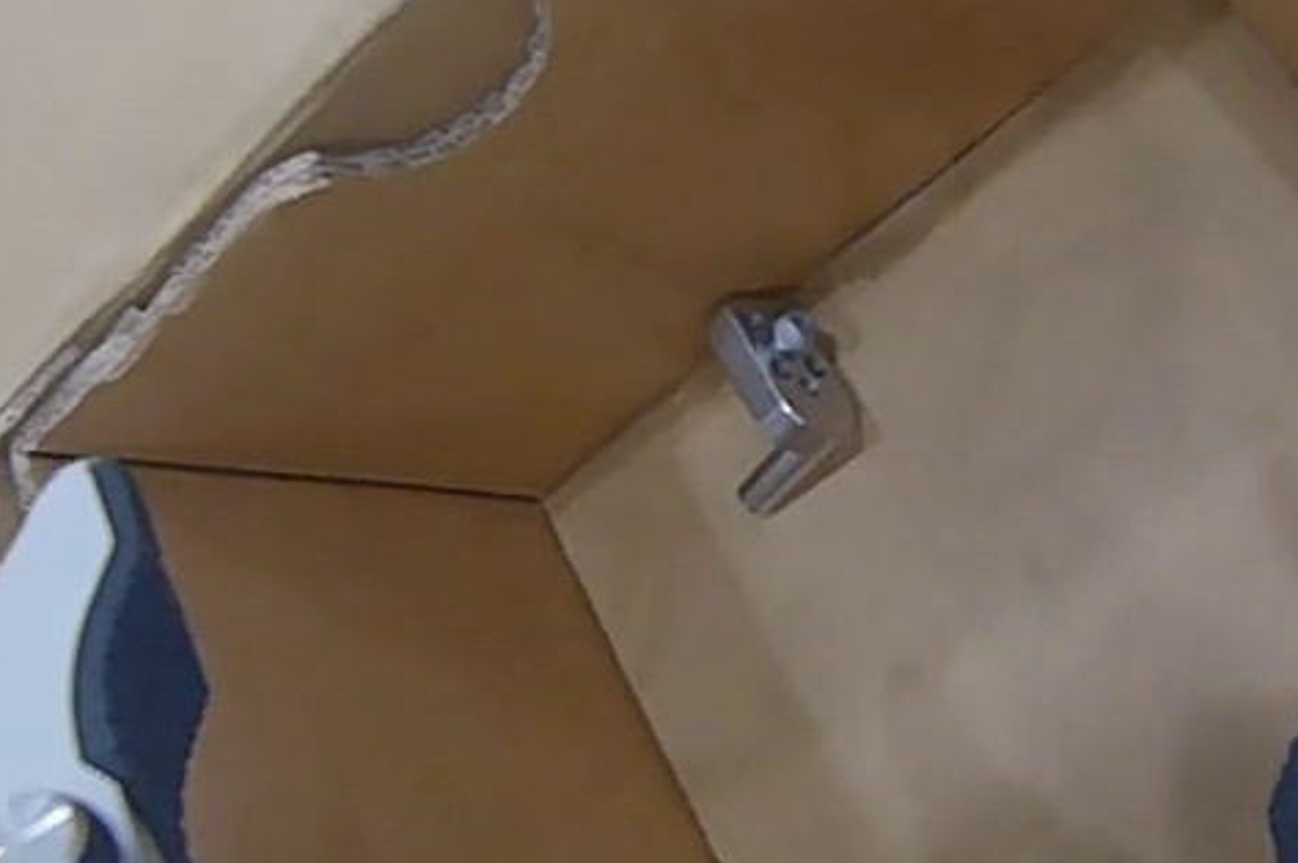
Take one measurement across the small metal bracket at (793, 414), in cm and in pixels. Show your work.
Physical size ~ 4.3 cm
Edges: (773, 297), (807, 489)
Size in pixels = sqrt((807 - 773)**2 + (489 - 297)**2) = 195 px
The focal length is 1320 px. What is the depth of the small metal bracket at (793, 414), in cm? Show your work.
Distance = focal length * physical size / size in pixels = 1320 * 4.3 / 195 = 29.1 cm
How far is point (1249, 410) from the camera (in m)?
0.25
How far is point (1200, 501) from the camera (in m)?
0.25
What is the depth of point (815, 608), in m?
0.29
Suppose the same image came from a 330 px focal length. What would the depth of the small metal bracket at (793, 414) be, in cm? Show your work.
Distance = focal length * physical size / size in pixels = 330 * 4.3 / 195 = 7.3 cm
